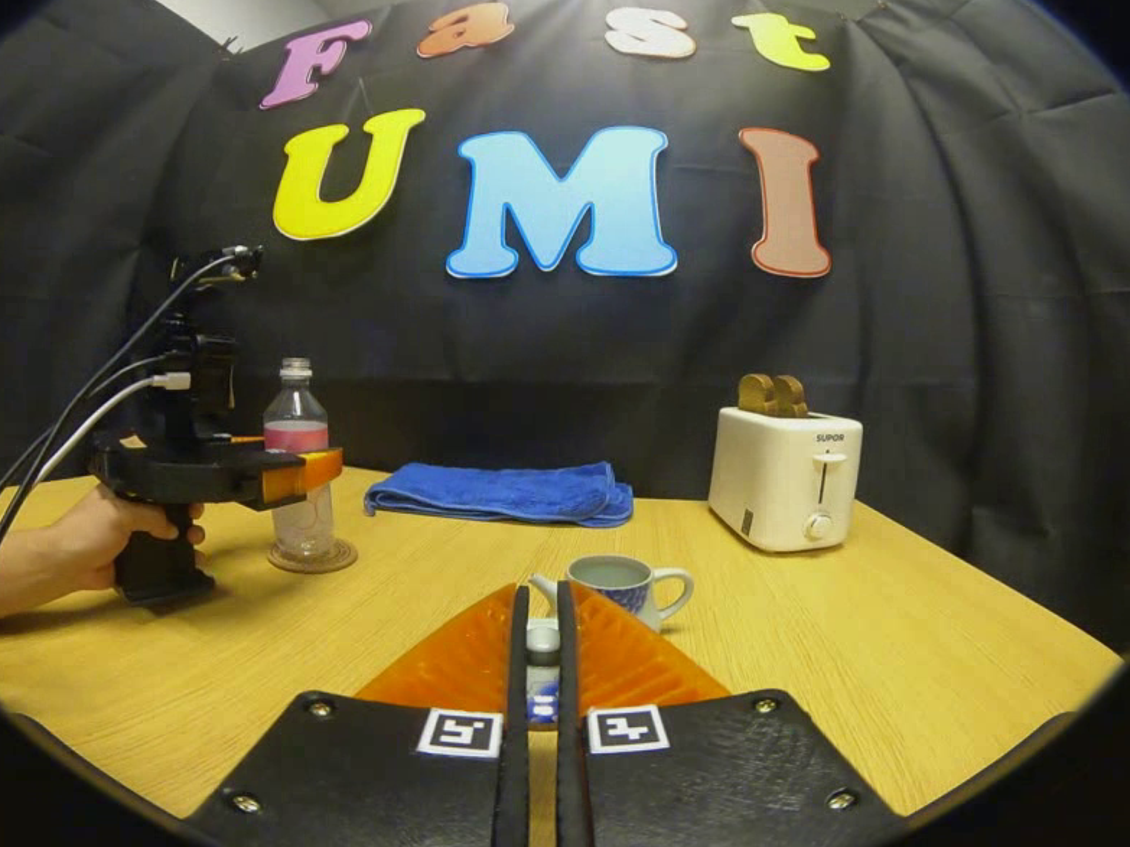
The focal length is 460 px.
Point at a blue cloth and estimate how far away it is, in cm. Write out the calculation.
Position in the image: (570, 494)
Opposite edges: (365, 494), (631, 494)
Span in pixels = 631 - 365 = 266 px
Real span ≈ 36.7 cm
Distance from the camera = focal length * real span / span in pixels = 460 * 36.7 / 266 = 63.5 cm
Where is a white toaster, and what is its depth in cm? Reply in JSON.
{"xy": [788, 458], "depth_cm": 42.3}
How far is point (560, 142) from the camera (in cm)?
67.5
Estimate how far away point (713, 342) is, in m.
0.661
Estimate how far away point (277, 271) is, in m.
0.729
